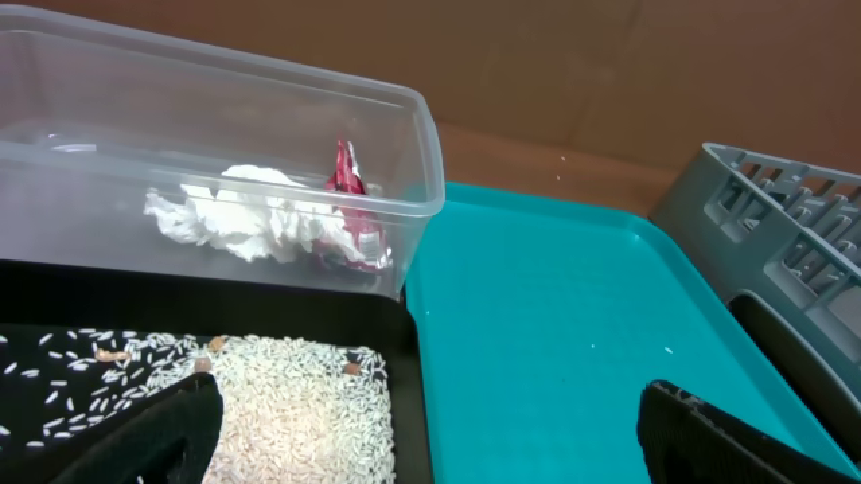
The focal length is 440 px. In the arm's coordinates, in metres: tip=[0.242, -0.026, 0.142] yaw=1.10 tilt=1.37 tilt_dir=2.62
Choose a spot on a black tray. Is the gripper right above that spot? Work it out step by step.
Black tray: at (67, 296)
Going straight down, the gripper lands: below the picture
Error right in the picture ≈ -0.170 m
Error up in the picture ≈ 0.112 m
Picture right, in the arm's axes = (cos(yaw), sin(yaw)) = (cos(1.10), sin(1.10)) = (0.454, 0.891)
Picture up, in the arm's axes = (-sin(yaw), cos(yaw)) = (-0.891, 0.454)
Move = error right × picture right + error up × picture up = -0.170 × (0.454, 0.891) + 0.112 × (-0.891, 0.454) = (-0.177, -0.101) m
New position = tip + move = (0.242, -0.026) + (-0.177, -0.101) = (0.065, -0.127) m
Distance to move = √((-0.177)² + (-0.101)²) = 0.204 m
Lined up (within 0.02 m)? 0.204 ≥ 0.02, so no
